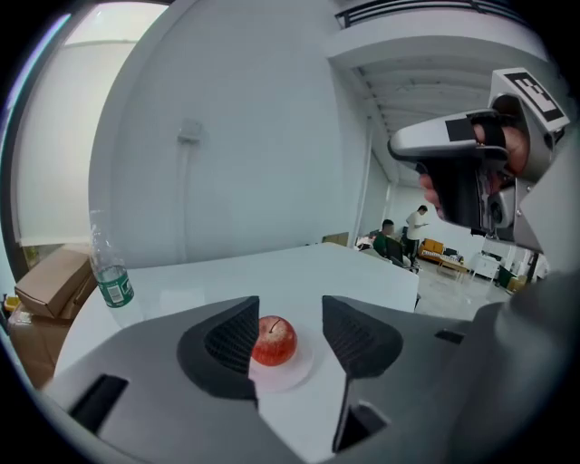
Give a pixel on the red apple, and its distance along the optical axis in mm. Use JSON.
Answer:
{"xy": [273, 340], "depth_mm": 160}

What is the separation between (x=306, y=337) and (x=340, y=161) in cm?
136.7

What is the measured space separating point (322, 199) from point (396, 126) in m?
2.360

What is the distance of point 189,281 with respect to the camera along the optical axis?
342mm

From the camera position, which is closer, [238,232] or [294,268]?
[294,268]

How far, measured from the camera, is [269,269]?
1.644 ft

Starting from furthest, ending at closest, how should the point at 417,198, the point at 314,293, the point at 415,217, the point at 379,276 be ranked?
the point at 417,198 → the point at 415,217 → the point at 379,276 → the point at 314,293

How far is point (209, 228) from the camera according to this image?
0.558m

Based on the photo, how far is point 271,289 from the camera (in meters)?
0.383

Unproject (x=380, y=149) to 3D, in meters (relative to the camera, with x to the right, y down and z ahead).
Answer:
(1.881, -1.730, 2.371)

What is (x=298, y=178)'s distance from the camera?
2.840 ft

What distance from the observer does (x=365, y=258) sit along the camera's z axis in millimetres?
711

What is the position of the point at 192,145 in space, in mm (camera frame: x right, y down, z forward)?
(-387, -334, 413)

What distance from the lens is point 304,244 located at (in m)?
1.080

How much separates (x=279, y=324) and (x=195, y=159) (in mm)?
615

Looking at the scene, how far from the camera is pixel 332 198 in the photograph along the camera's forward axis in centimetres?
122.8

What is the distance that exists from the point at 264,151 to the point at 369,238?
384.0 cm

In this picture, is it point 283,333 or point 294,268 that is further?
point 294,268
